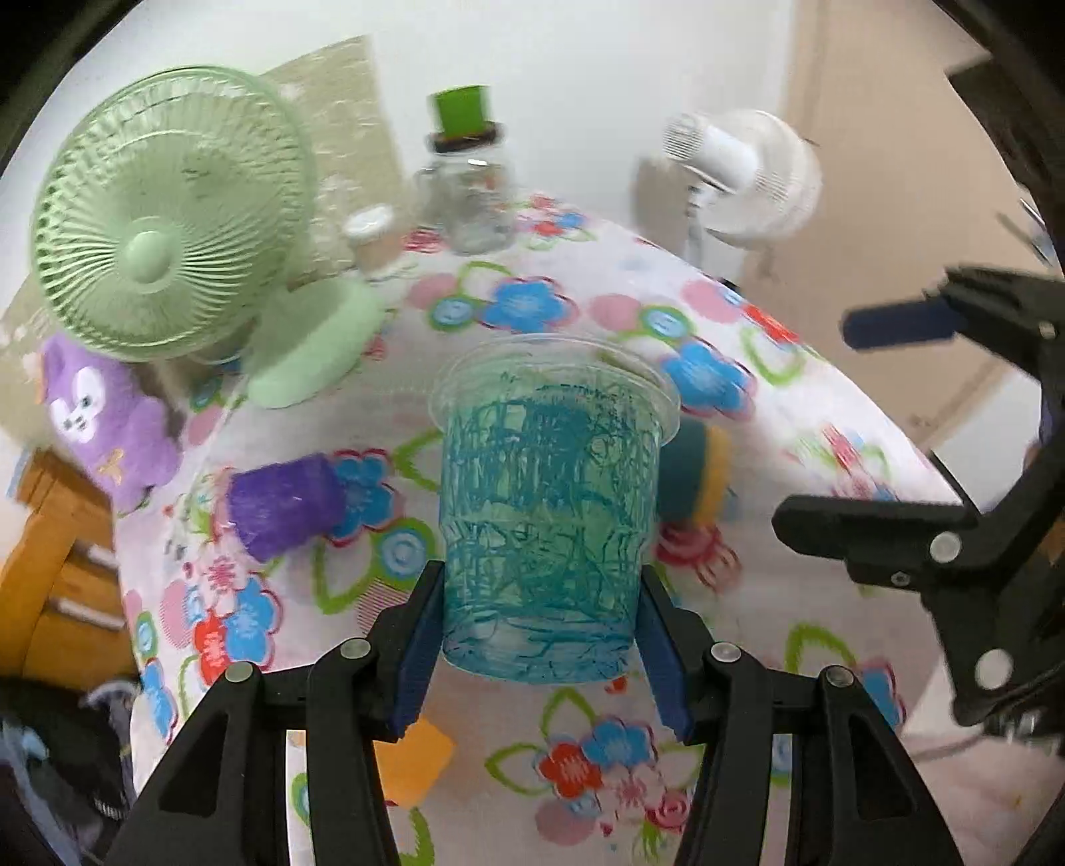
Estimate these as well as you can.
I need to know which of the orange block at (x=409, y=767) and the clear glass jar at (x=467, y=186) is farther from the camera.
the clear glass jar
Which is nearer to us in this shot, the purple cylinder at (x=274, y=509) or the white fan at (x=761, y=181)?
the purple cylinder
